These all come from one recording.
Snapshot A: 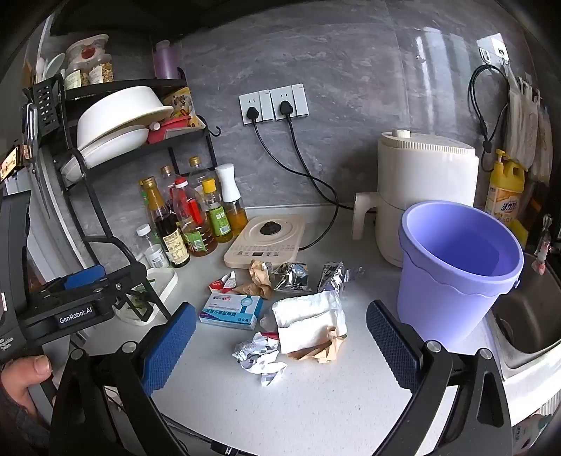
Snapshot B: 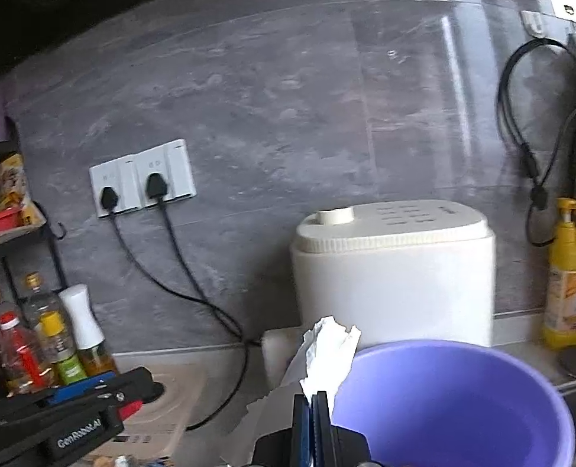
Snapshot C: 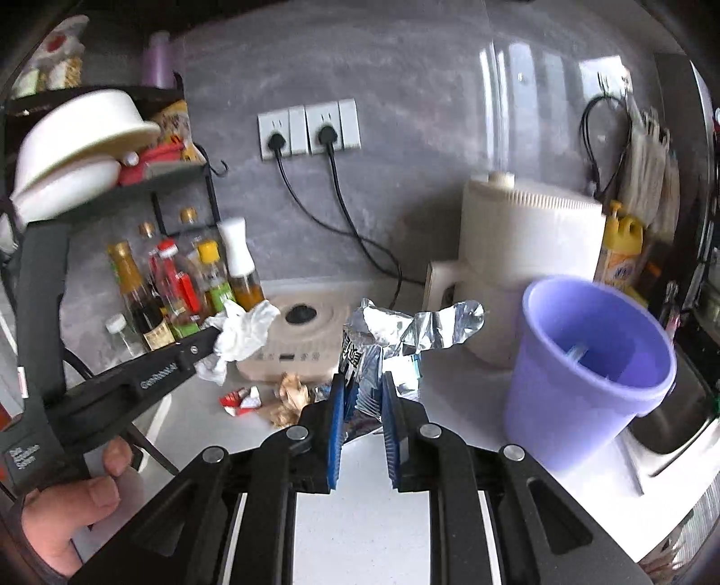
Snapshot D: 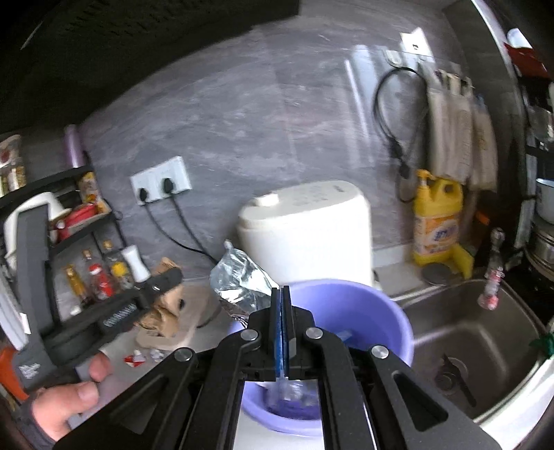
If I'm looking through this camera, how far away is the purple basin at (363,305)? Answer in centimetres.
24.2
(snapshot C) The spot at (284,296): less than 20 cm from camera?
no
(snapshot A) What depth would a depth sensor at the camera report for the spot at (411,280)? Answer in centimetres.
23.5
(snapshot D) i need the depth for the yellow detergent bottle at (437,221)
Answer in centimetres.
39.3
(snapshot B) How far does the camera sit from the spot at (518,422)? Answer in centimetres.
20.7
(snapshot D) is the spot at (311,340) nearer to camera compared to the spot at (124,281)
yes
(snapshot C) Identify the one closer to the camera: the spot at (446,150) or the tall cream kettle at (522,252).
tall cream kettle at (522,252)
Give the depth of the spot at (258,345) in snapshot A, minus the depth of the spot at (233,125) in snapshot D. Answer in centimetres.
-17.0
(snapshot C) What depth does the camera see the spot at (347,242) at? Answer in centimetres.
51.5
